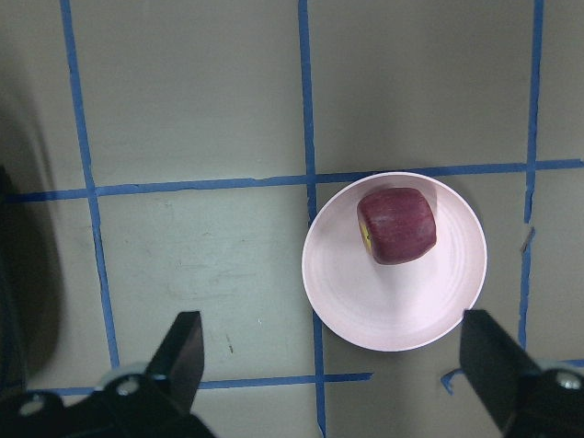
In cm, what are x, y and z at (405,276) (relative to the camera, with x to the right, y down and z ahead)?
(12.6, 6.4, 47.8)

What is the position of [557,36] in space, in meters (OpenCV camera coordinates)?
(0.273, -0.188, 0.434)

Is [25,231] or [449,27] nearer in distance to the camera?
[449,27]

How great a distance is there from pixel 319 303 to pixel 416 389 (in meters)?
0.167

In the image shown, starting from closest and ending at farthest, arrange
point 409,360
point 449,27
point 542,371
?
point 542,371
point 449,27
point 409,360

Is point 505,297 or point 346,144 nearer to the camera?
point 346,144

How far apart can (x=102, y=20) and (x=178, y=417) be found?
17.97 inches

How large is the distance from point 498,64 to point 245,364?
0.430 metres

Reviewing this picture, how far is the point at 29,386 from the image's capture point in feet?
1.672

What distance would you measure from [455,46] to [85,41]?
377 mm

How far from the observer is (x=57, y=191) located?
1.531ft

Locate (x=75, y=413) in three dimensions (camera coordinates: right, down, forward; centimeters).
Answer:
(-4.9, 4.5, 9.9)

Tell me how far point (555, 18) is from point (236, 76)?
331 millimetres

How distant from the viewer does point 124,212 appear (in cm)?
47.1

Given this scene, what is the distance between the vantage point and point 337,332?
18.62 inches

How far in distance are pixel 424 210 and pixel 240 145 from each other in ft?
0.655

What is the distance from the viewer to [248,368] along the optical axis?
1.660 ft

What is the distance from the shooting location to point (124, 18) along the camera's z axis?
434mm

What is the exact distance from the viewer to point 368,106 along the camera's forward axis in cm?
44.9

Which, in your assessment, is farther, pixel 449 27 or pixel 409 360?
pixel 409 360

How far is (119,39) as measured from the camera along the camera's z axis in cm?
43.7

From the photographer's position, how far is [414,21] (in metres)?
0.432

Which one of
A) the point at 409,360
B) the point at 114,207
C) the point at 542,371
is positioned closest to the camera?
the point at 542,371
